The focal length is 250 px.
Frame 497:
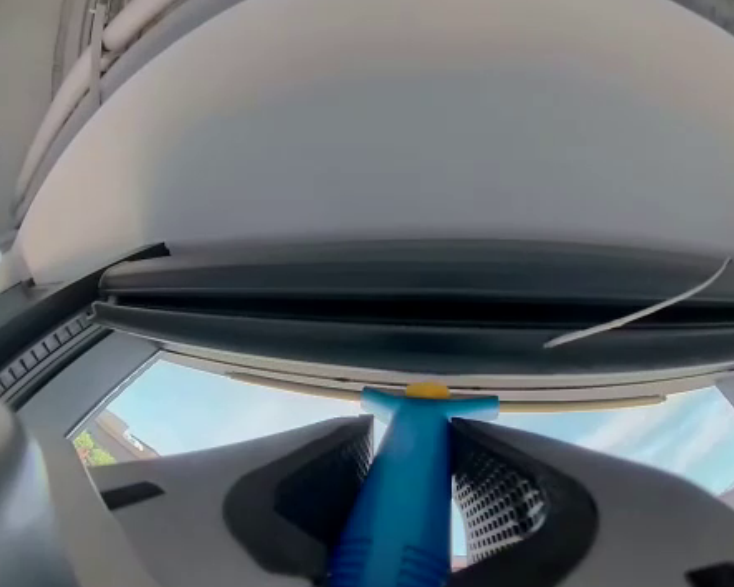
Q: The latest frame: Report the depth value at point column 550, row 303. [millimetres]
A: I'd say 96 millimeters.
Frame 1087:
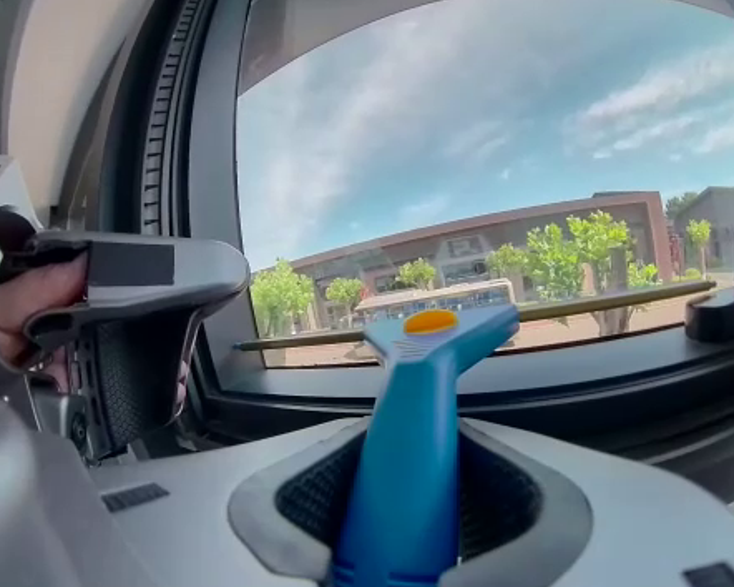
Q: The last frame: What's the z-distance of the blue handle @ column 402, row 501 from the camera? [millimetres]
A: The camera is 65 millimeters from the blue handle @ column 402, row 501.
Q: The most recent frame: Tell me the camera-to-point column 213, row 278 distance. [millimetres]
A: About 109 millimeters from the camera.
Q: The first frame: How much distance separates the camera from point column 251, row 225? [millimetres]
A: Approximately 262 millimeters.
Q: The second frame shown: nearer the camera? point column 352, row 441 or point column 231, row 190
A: Point column 352, row 441, I think.
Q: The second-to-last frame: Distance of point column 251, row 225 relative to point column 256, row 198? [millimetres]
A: I get 30 millimeters.
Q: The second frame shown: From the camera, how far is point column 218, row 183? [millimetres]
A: It's 230 millimeters away.
